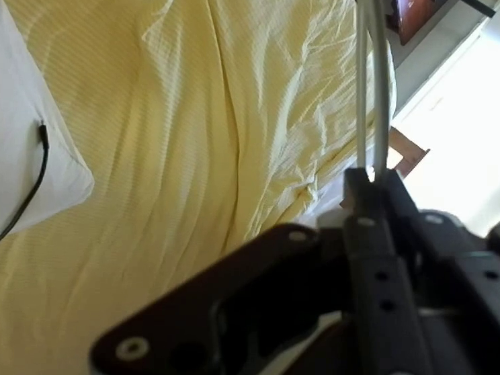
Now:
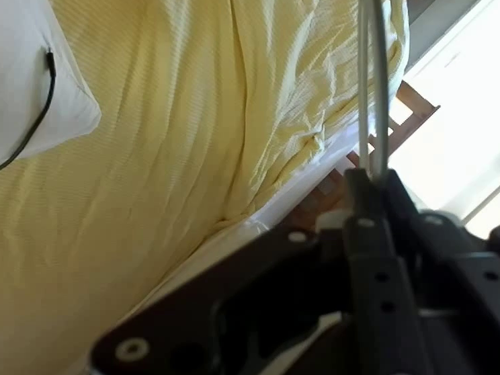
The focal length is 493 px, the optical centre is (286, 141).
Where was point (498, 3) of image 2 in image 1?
[477, 47]
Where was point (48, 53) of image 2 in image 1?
[40, 126]
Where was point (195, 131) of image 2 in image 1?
[188, 190]
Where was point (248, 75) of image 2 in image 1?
[240, 131]
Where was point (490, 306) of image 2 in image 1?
on the gripper
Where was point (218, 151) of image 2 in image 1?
[211, 208]
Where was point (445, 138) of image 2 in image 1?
[436, 181]
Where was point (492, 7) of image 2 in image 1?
[473, 50]
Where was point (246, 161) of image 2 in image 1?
[241, 217]
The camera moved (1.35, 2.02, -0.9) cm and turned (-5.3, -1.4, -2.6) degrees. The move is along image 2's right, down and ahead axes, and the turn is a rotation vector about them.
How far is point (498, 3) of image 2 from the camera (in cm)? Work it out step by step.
In image 1: (477, 47)
Lens distortion: small
With the camera's turn undone = (477, 47) rotated by (5.3, 1.4, 2.6) degrees = (501, 7)
Shift in y = 7 - 3 = 4 px, too small to triangulate
Depth by eye ≈ 215.9 cm
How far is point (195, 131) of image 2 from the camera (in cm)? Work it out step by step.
In image 1: (188, 190)
Lens distortion: small
With the camera's turn undone = (188, 190) rotated by (5.3, 1.4, 2.6) degrees = (200, 140)
Shift in y = 140 - 131 = 9 px, too small to triangulate
Depth by eye ≈ 111.4 cm
